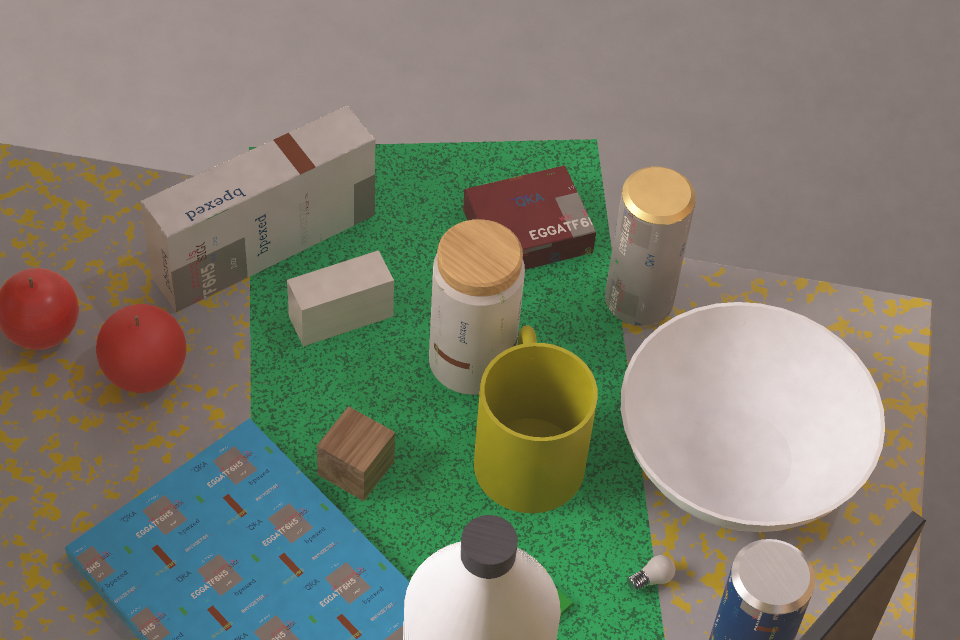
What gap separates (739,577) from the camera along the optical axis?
49.74 inches

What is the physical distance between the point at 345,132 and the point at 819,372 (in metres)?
0.394

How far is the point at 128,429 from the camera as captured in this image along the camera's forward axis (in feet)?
4.796

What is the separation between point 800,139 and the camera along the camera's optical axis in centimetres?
263.3

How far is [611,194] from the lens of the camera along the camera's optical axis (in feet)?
8.412

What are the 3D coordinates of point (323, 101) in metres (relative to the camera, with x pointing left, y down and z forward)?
(0.204, -0.285, 2.632)

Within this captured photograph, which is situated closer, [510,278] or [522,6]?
[510,278]

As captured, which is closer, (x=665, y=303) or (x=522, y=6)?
(x=665, y=303)

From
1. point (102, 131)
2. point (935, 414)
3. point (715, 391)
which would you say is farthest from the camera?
point (102, 131)

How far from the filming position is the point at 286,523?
4.607ft

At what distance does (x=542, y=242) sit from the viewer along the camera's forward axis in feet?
5.062

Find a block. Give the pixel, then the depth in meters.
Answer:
(340, 298), 1.482 meters

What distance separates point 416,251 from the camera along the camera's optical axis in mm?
1567

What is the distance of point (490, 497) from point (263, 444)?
16.7 cm

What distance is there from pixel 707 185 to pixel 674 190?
115.1 cm

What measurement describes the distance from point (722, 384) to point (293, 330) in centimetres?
32.4

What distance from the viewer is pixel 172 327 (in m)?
1.454

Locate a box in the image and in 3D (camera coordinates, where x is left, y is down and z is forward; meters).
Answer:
[536, 214], at (-0.044, -0.082, 1.559)

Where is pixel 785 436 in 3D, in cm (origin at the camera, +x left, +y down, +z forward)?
(-22.4, 8.6, 148.0)
